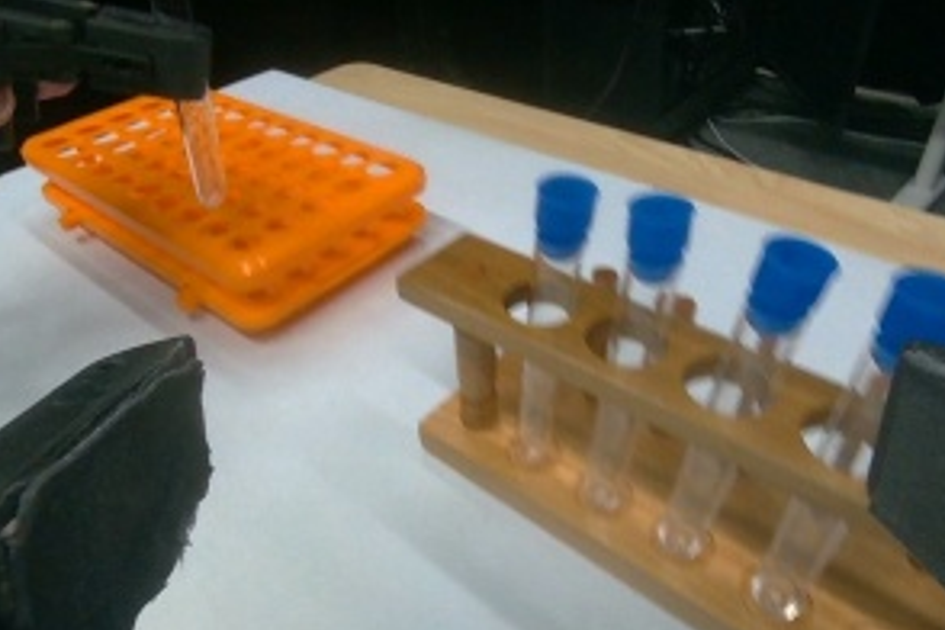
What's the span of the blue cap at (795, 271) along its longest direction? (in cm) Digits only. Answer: 2.2
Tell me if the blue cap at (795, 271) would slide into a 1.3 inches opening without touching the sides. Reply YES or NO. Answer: YES
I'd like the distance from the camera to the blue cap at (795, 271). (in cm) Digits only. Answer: 14.8
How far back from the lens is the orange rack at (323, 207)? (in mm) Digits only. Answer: 348
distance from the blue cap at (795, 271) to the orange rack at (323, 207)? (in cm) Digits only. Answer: 25.0
